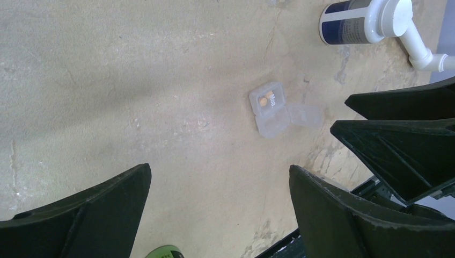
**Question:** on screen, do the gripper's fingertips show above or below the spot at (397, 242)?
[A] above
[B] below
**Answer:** A

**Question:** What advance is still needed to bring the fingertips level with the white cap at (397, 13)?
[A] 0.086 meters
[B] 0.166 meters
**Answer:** B

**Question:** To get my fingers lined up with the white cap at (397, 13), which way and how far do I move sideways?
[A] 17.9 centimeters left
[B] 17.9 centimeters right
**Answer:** B

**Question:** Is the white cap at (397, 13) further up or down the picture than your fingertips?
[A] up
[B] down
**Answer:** A

